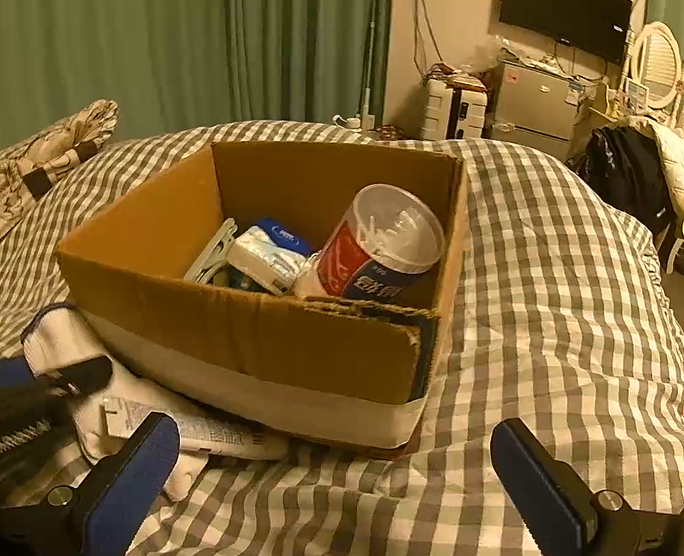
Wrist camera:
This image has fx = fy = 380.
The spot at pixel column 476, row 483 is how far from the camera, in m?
The spot at pixel column 476, row 483 sits about 0.149 m away.
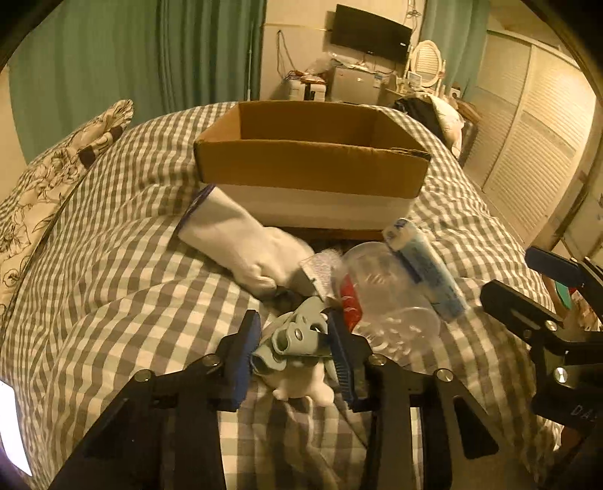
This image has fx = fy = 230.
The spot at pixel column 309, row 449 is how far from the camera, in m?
The spot at pixel column 309, row 449 sits about 0.095 m away.
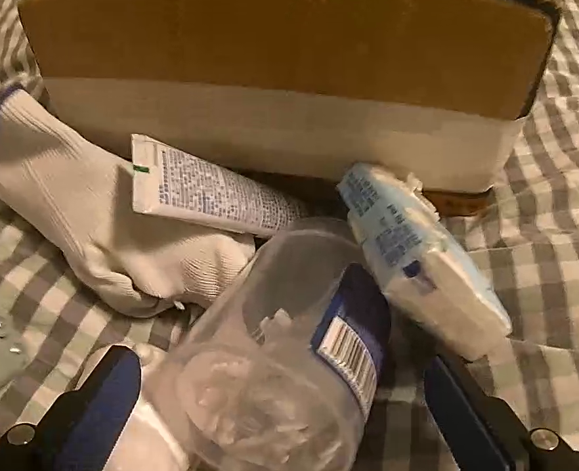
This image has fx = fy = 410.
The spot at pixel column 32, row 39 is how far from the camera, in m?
The spot at pixel column 32, row 39 sits about 0.136 m away.
